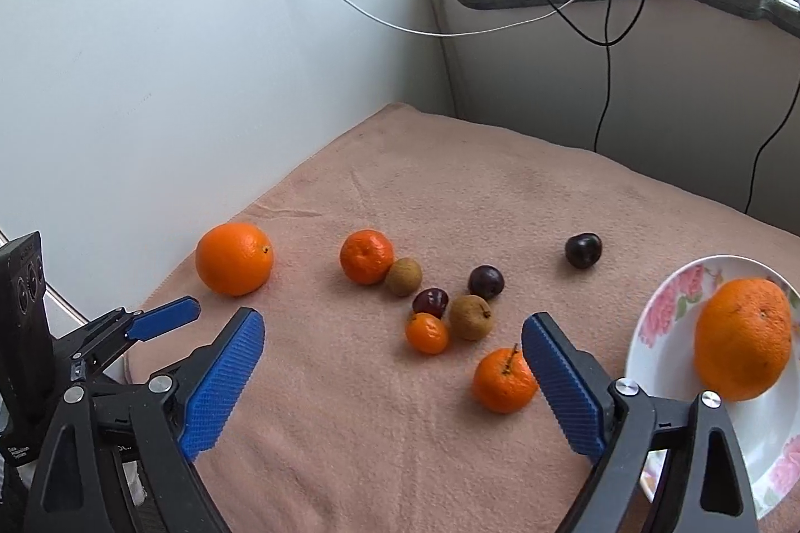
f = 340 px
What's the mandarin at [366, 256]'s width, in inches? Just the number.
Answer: 1.6
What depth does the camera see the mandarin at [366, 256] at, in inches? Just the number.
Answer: 9.8
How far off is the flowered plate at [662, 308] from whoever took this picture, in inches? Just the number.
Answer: 5.9
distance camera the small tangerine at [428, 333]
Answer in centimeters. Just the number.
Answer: 20.1
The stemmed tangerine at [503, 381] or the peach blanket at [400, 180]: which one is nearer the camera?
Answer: stemmed tangerine
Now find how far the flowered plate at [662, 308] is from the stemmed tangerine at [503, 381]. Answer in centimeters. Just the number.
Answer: 10.7
